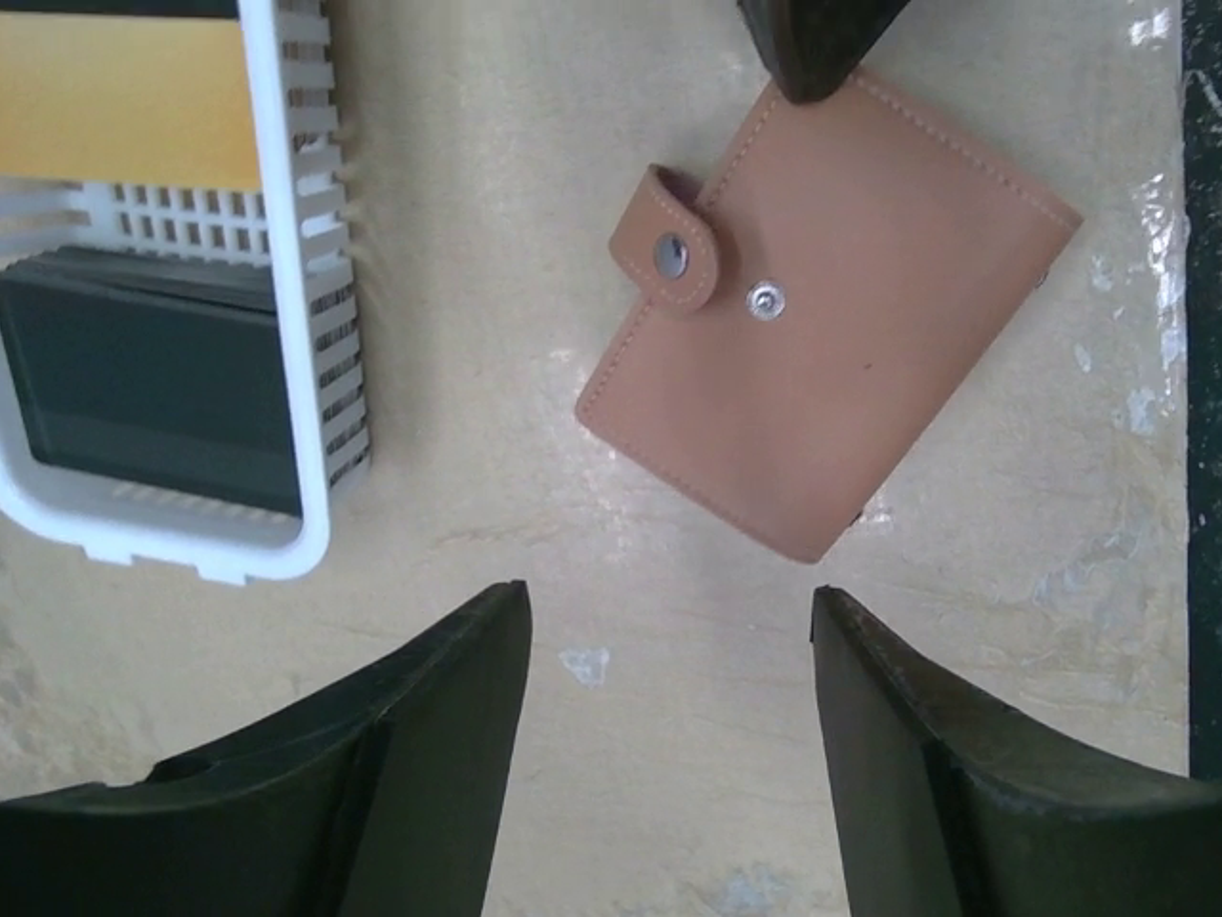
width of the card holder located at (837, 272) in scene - 8.7 centimetres
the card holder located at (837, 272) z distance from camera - 18.7 centimetres
